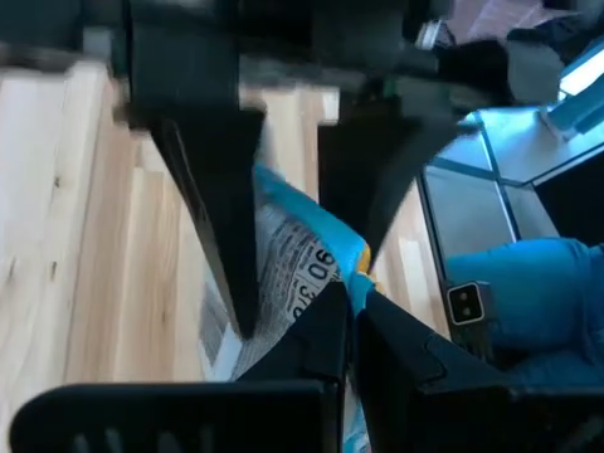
Depth-wise, the spot at pixel <527, 131> exceeds the spot at pixel <149, 39> by 110.6 inches.
For the spot at pixel <244, 312> versus the spot at pixel <91, 282>, the deeper object is the spot at pixel <91, 282>.
The depth of the spot at pixel <308, 67> is 4.7 inches.
Measured from the camera, the spot at pixel <142, 288> is 13.4 inches away.
Measured from the camera, the spot at pixel <66, 179> is 13.6 inches away.
From the spot at pixel <66, 179> to the spot at pixel <244, 312> it is 11.4 inches.
The distance of the spot at pixel <91, 282> from the spot at pixel <149, 39> is about 11.1 inches.
